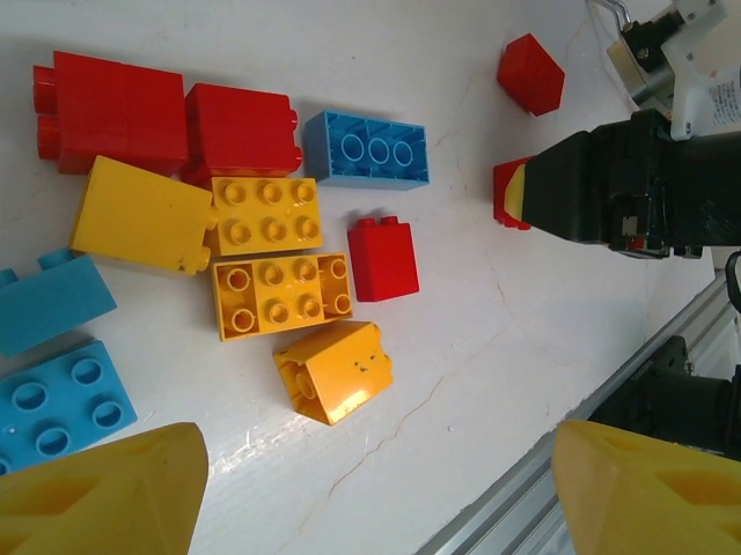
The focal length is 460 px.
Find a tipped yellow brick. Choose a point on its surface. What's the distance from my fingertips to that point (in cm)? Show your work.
Where the fingertips would meet: at (378, 446), depth ≈ 9.4 cm
Tipped yellow brick: at (334, 370), depth ≈ 19.4 cm
Ahead = object depth - fingertip depth = 19.4 - 9.4 = 10.0 cm
Right of the fingertips ≈ -1.7 cm
Down from the fingertips ≈ 0.5 cm
Total distance = sqrt(ahead^2 + right^2 + down^2) = sqrt(10.0^2 + (-1.7)^2 + 0.5^2) = 10.2 cm
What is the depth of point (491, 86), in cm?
32.1
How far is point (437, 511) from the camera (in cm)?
26.9
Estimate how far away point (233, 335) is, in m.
0.18
